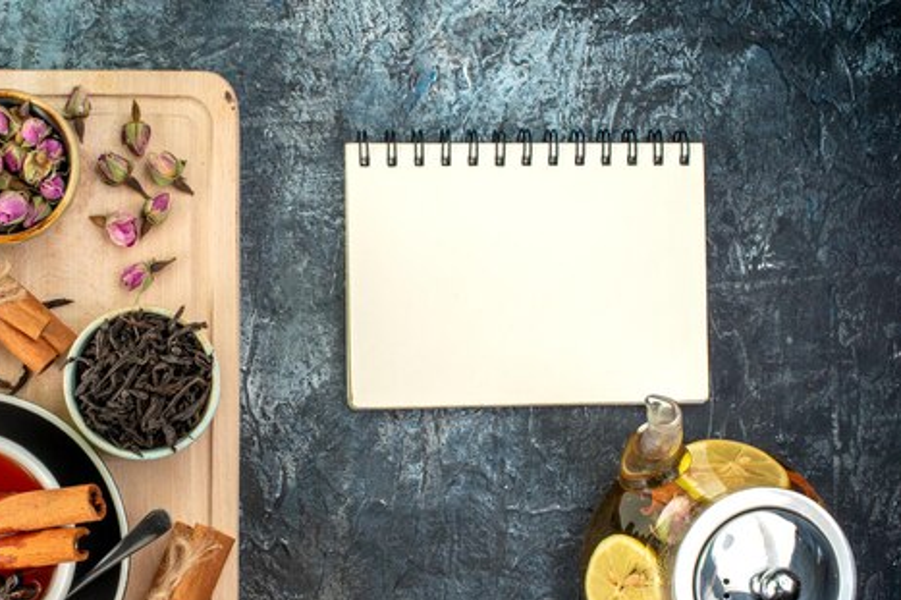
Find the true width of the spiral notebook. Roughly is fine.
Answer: 200 millimeters.
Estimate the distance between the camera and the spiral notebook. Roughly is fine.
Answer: 1019 millimeters.
